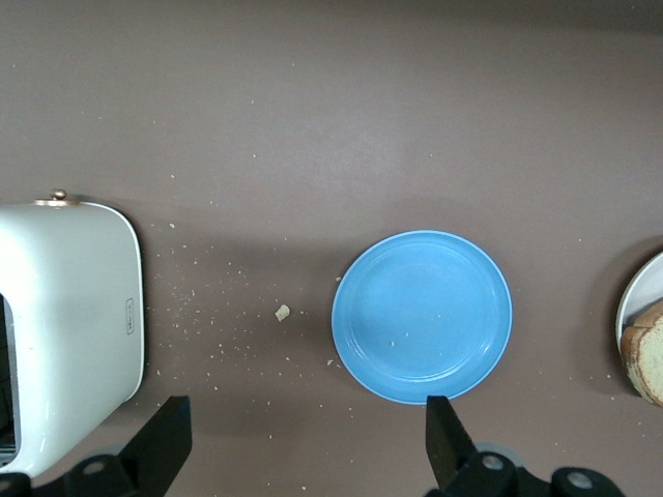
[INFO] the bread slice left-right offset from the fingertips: right 340 mm
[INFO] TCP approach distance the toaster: 162 mm
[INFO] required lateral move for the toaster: left
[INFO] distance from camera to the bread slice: 426 mm
